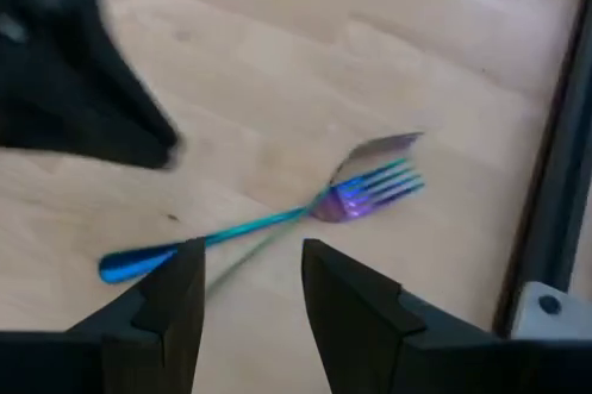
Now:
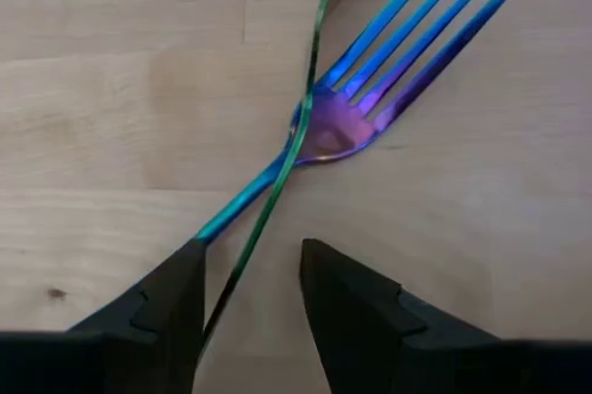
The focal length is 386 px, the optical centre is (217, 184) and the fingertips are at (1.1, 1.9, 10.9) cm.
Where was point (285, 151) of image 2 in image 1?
[307, 206]
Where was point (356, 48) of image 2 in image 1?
[353, 178]
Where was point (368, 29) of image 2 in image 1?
[361, 173]
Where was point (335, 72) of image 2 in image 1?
[343, 185]
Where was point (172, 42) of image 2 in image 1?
[277, 139]
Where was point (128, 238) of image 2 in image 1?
[219, 210]
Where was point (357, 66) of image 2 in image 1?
[351, 186]
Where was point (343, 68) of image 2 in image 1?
[345, 184]
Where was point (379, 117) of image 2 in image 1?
[352, 211]
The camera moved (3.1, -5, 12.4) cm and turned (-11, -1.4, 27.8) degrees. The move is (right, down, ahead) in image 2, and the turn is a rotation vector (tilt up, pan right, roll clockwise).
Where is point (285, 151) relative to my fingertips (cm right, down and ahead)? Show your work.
In image 1: (307, 206)
Lens distortion: small
Corrected for the turn = (307, 206) rotated by (11, 1.4, -27.8) degrees = (300, 86)
Parallax in y = 86 - 151 = -65 px
Pixels from centre = 86 - 184 = -98 px
Depth = (focal length · move down - pixels from centre · move ahead) / parallax = (386 · (-5) - (-98) · 12.4) / (-65) = (-1930 - (-1215.2)) / (-65) = -714.8 / (-65) = 11.0 cm
Right of the camera = (x - centre x) · depth / focal length = (285 - 217) · 11.0 / 386 = 1.9 cm
Down from the camera = (y - centre y) · depth / focal length = (151 - 184) · 11.0 / 386 = -0.9 cm
Offset = (right, down, depth) - fingertips = (1.9, -0.9, 11.0) - (1.1, 1.9, 10.9) = (0.8, -2.8, 0.1) cm
Between the fingers? no
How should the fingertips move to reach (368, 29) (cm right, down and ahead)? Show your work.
In image 1: (361, 173)
Lens distortion: small
Corrected for the turn = (361, 173) rotated by (11, 1.4, -27.8) degrees = (337, 27)
Parallax in x = 337 - 368 = -31 px
Pixels from centre = 337 - 217 = 120 px
Depth = (focal length · move right - pixels from centre · move ahead) / parallax = (386 · 3.1 - 120 · 12.4) / (-31) = (1196.6 - 1488) / (-31) = -291.4 / (-31) = 9.4 cm
Right of the camera = (x - centre x) · depth / focal length = (368 - 217) · 9.4 / 386 = 3.7 cm
Down from the camera = (y - centre y) · depth / focal length = (29 - 184) · 9.4 / 386 = -3.8 cm
Offset = (right, down, depth) - fingertips = (3.7, -3.8, 9.4) - (1.1, 1.9, 10.9) = (2.6, -5.7, -1.5) cm
Between the fingers? no
